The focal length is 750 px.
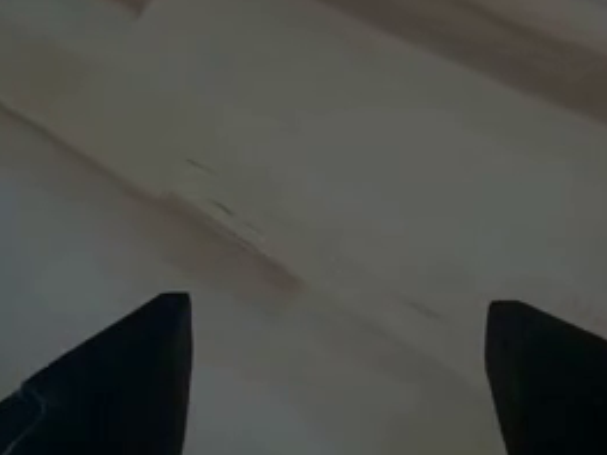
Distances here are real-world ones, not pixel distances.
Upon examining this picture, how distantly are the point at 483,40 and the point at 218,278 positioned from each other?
14.7 cm

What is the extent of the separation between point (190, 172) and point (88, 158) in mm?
51

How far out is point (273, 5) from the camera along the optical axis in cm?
33.9

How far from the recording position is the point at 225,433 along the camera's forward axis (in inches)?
11.29

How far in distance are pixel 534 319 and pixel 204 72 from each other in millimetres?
263

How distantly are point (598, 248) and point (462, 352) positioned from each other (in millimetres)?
63

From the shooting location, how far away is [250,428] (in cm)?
28.5

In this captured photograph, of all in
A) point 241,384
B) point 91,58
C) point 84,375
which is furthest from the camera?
point 91,58

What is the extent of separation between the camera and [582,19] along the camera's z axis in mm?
305

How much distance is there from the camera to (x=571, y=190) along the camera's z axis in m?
0.286

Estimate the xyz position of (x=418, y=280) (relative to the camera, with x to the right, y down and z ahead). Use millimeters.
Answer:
(44, 20, 288)

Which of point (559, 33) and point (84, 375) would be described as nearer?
point (84, 375)

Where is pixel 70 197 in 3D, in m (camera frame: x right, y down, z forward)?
(-0.104, -0.014, 0.332)

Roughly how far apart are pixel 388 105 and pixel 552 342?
0.765 feet

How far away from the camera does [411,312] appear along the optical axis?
0.285 metres

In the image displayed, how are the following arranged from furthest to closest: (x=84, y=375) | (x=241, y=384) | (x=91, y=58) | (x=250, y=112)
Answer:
(x=91, y=58)
(x=250, y=112)
(x=241, y=384)
(x=84, y=375)

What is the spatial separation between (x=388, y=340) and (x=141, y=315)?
196mm

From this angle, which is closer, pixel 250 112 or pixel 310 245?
pixel 310 245

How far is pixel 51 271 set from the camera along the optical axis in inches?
12.70

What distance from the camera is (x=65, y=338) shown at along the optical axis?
1.023 ft

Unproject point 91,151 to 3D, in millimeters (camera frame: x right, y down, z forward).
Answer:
(-96, -35, 336)

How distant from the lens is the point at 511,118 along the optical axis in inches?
11.80

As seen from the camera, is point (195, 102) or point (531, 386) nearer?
point (531, 386)
